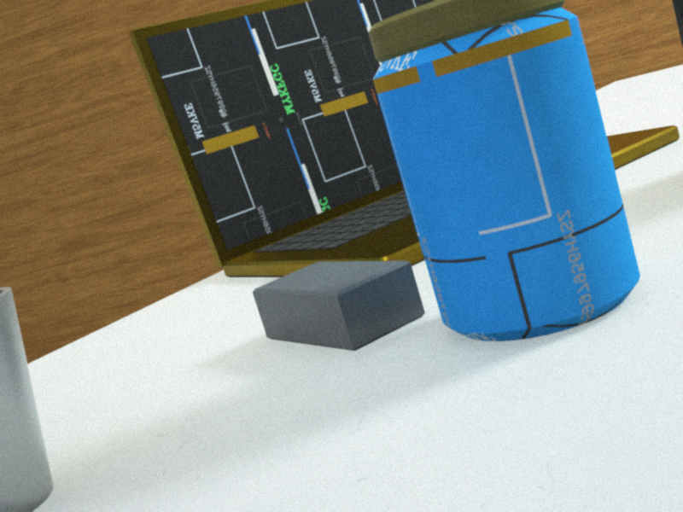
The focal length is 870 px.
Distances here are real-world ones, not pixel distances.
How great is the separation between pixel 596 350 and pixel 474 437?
0.07 m

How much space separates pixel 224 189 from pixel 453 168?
0.39 meters

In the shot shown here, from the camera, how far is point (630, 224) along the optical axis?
46.1 centimetres

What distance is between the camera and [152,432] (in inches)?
14.15

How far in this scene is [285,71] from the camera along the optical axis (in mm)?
726

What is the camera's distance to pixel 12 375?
307 millimetres

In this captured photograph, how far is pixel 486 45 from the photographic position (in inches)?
12.05

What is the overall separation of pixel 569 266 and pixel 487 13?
0.10m

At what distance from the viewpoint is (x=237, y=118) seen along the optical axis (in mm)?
697

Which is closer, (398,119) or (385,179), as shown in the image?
(398,119)

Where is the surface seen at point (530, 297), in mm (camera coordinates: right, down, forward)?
(71, 15, 324)

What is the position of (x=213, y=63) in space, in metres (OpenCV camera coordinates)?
(-0.102, -0.153, 0.691)

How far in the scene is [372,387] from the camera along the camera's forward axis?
1.091ft

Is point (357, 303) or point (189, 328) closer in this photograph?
point (357, 303)

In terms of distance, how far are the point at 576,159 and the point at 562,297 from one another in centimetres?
5.1

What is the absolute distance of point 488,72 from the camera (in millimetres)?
308

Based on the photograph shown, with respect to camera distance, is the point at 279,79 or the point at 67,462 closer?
the point at 67,462
